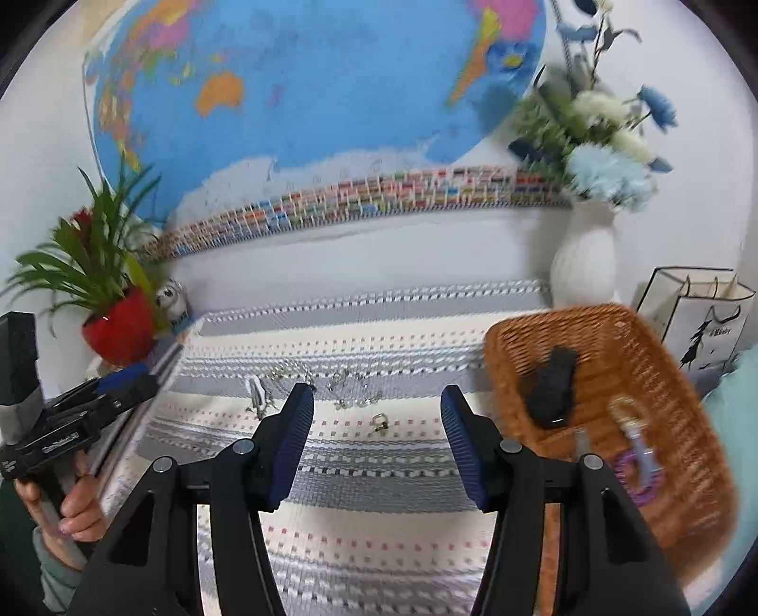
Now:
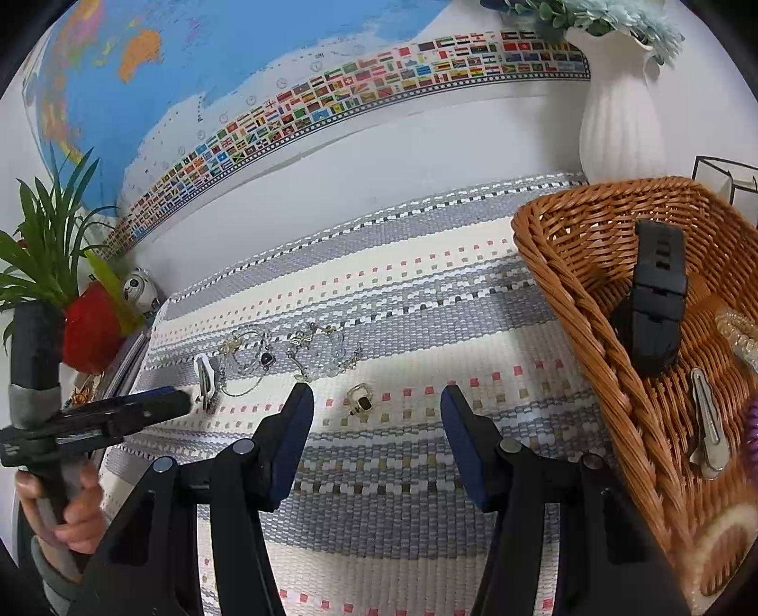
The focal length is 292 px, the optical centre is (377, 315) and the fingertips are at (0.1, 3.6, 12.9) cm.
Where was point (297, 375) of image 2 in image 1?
[336, 403]
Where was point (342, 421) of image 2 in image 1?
[368, 434]
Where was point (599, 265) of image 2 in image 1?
[538, 360]
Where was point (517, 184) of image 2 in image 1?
[501, 286]
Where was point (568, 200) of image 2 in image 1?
[523, 323]
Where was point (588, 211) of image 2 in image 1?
[536, 329]
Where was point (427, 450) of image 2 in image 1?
[420, 454]
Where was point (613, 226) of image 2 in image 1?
[554, 337]
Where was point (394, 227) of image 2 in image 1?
[408, 306]
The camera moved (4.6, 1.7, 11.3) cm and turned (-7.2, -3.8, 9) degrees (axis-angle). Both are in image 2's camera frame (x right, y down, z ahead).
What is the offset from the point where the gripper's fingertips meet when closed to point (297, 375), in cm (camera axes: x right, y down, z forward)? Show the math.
Same point in image 1: (336, 403)
Lens distortion: small
Without the rotation = (336, 403) rotated by (7.2, 3.8, -9) degrees = (367, 368)
Parallax in x = 367 − 297 = 70 px
Pixels from centre = 367 − 377 = -10 px
Depth = (focal length × move right − pixels from centre × move ahead) / parallax = (292 × 4.6 − (-10) × 11.3) / 70 = (1343.2 − (-113)) / 70 = 1456.2 / 70 = 20.8 cm
Right of the camera ≈ -5.9 cm
Down from the camera ≈ 4.4 cm
From the fingertips = (right, down, depth) − fingertips = (-5.9, 4.4, 20.8) − (0.1, 3.6, 12.9) = (-6.0, 0.8, 7.9) cm
If I closed now, would that point be between the fingertips? no
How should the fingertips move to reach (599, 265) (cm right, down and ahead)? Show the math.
Same point in image 1: (538, 360)
Lens distortion: too large to triangulate
Depth by eye ≈ 14.2 cm
Right of the camera ≈ 13.9 cm
Down from the camera ≈ -3.1 cm
From the fingertips = (right, down, depth) − fingertips = (13.9, -3.1, 14.2) − (0.1, 3.6, 12.9) = (13.8, -6.7, 1.3) cm
If I closed now, would that point be between the fingertips? no
